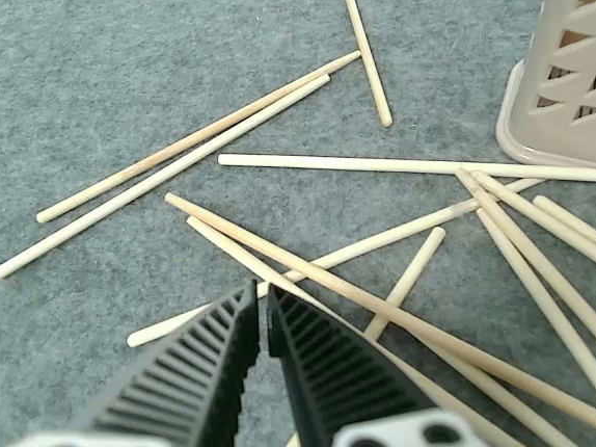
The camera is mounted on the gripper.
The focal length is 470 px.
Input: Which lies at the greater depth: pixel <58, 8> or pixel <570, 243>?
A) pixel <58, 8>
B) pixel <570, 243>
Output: A
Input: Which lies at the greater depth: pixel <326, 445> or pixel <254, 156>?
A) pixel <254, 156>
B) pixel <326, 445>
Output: A
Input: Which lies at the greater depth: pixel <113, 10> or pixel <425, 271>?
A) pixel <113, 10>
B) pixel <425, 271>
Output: A
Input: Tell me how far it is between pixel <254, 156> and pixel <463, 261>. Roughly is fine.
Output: 4 inches
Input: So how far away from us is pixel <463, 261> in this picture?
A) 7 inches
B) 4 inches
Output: A
